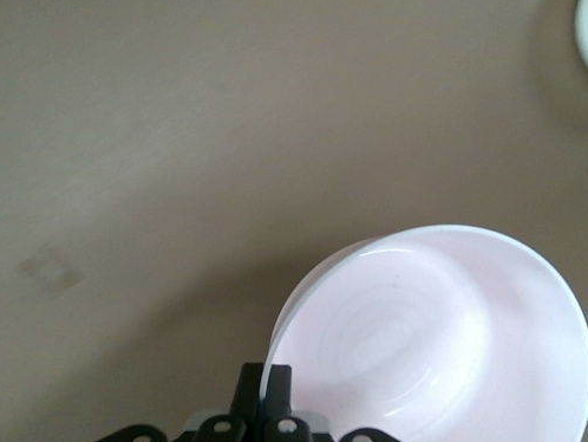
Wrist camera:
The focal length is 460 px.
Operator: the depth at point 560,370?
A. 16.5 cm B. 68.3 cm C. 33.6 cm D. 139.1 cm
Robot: A. 16.5 cm
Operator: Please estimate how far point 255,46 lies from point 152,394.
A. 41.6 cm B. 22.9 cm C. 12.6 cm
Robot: B. 22.9 cm
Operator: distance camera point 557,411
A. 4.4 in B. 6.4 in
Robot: B. 6.4 in
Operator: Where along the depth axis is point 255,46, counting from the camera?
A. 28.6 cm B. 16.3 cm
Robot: A. 28.6 cm
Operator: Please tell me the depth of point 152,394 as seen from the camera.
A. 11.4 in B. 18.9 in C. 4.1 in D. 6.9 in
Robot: A. 11.4 in
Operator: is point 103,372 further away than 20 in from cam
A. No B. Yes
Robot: A. No
